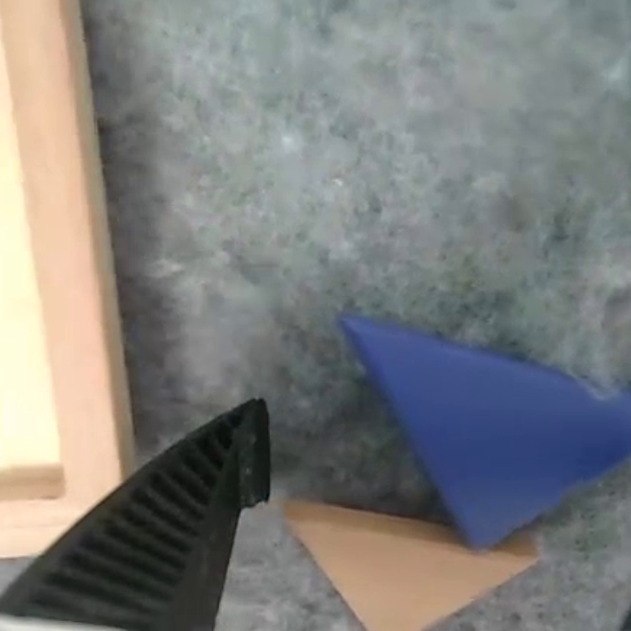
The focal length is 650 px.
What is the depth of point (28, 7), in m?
0.102
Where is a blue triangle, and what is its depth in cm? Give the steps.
Location: (505, 432)
Edge pixels: (469, 544), (519, 362)
Size in pixels = √((519 - 469)² + (544 - 362)²) = 189 px
True size ≈ 3.4 cm
Depth = focal length × true size / size in pixels = 650 × 3.4 / 189 = 11.7 cm
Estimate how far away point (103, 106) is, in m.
0.111
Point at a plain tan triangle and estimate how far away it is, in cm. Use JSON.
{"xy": [402, 573], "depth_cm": 11.9}
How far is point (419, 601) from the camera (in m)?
0.120
